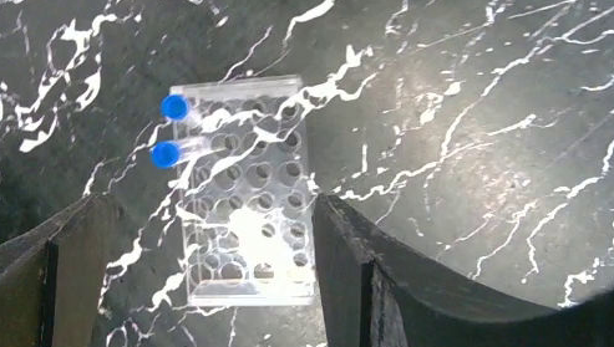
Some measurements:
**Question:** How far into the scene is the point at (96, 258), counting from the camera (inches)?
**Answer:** Roughly 5.1in

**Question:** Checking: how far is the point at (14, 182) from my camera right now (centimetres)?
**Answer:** Roughly 35.6cm

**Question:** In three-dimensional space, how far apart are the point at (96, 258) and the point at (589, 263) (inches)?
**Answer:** Roughly 11.9in

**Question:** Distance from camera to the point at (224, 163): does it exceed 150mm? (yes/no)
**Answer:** Yes

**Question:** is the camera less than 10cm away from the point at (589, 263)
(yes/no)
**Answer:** No

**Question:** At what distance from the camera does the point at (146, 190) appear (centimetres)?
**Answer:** Roughly 35.1cm

